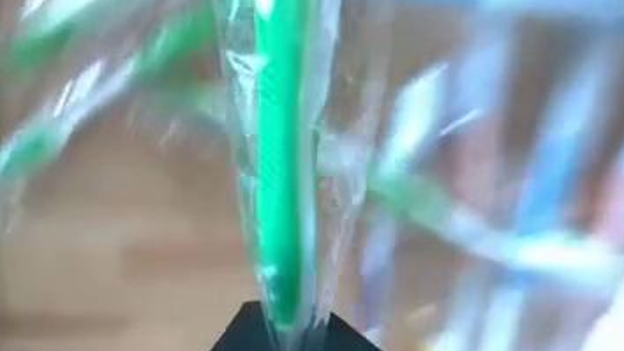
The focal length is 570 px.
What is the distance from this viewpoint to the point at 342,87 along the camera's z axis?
8.58 inches

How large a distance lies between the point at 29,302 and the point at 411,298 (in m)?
0.17

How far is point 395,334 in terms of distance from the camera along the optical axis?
0.26 m

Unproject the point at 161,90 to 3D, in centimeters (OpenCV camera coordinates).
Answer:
(-5.5, -3.1, 20.6)

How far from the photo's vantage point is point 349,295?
24.8 centimetres

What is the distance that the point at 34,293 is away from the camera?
23.1 centimetres

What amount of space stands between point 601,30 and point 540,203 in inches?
2.49

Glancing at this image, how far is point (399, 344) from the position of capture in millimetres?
258

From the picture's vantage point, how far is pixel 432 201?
0.23 meters

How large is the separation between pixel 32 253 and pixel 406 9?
6.87 inches

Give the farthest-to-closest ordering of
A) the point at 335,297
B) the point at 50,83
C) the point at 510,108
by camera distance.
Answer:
the point at 335,297 > the point at 510,108 > the point at 50,83

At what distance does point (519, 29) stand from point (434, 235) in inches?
3.21

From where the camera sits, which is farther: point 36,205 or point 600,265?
point 600,265

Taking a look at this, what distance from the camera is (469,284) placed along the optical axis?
24.3 cm

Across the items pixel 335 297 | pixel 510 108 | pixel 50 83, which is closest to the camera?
pixel 50 83

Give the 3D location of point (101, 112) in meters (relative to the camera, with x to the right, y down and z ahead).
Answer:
(-0.078, -0.024, 0.206)

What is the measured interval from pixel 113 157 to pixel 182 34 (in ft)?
0.18

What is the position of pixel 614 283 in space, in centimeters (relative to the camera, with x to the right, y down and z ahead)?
(11.9, 4.4, 24.2)

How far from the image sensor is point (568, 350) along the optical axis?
0.25 m

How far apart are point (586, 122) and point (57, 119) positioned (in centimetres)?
19.4

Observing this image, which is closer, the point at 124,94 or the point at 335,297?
the point at 124,94

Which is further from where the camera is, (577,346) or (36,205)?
(577,346)

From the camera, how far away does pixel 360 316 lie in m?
0.25
